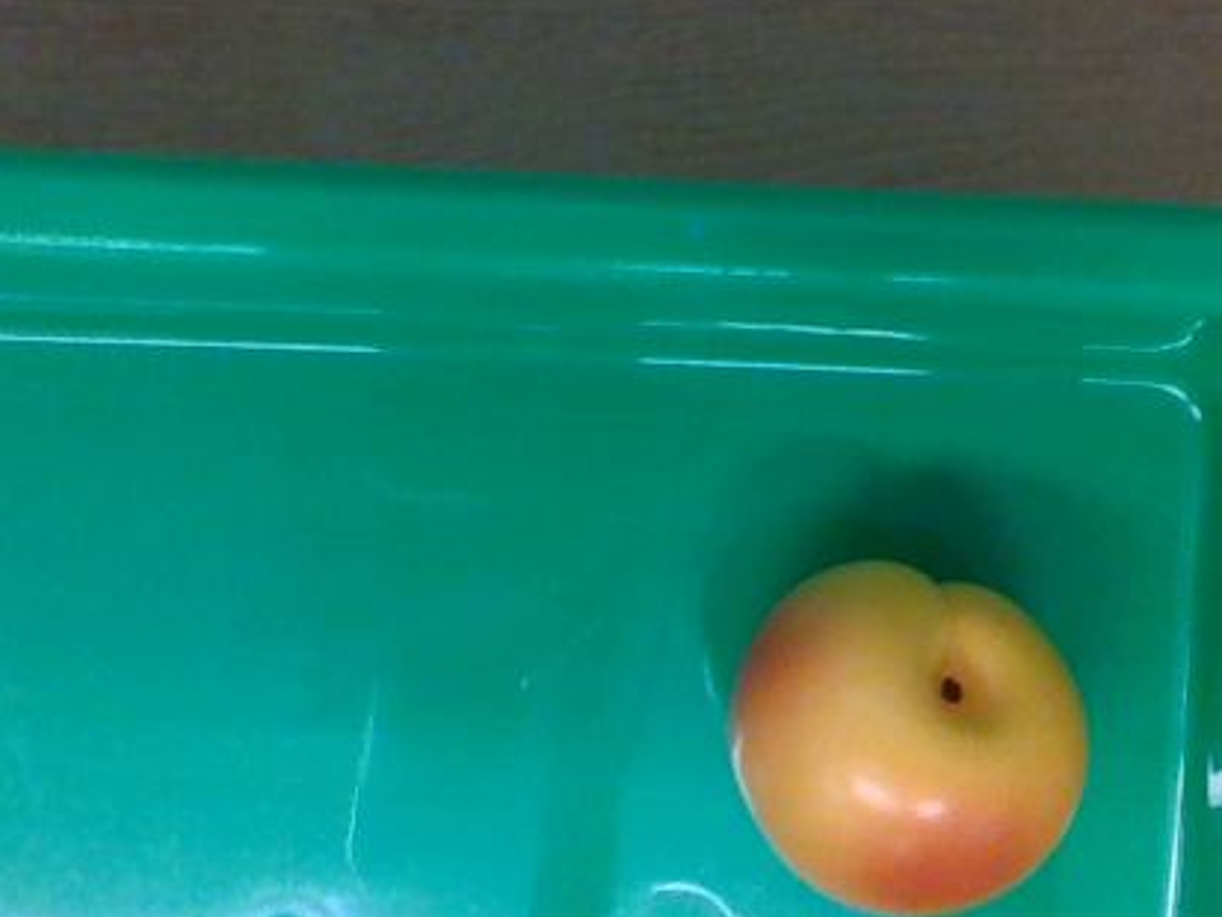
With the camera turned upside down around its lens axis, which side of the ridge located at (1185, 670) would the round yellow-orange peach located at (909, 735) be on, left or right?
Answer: right
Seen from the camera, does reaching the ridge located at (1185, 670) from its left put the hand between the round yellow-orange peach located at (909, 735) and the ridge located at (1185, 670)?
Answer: yes
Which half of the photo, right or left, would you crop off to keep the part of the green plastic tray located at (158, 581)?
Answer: right
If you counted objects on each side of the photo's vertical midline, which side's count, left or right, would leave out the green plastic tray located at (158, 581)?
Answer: right
